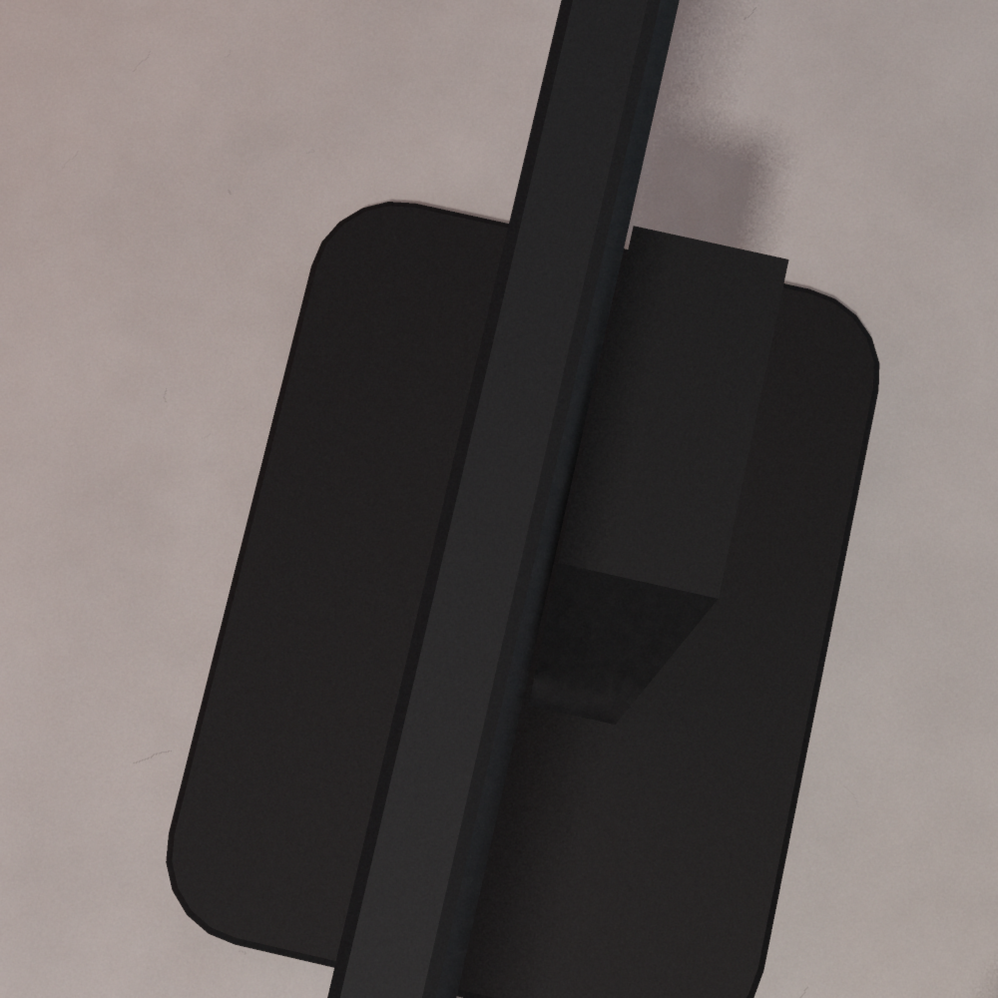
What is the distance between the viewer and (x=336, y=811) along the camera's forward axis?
57.4 cm

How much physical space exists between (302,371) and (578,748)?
0.441ft

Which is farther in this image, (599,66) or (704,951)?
(704,951)

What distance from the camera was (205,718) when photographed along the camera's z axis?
1.897 ft

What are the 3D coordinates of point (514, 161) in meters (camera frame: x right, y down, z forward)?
(0.005, -0.102, 0.618)

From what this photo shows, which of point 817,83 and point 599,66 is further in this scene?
point 817,83

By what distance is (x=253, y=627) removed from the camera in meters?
0.583

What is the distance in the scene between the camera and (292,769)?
0.576 m

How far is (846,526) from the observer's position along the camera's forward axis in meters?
0.589

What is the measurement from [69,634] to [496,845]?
13.8 centimetres

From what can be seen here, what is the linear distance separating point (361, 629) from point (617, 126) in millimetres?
424

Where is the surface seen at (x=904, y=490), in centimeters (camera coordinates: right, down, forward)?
(11.9, -0.2, 60.1)

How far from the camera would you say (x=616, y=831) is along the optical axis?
22.56 inches

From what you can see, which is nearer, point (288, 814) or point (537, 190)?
point (537, 190)

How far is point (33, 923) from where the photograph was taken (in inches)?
22.75

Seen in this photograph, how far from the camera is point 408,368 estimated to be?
597mm
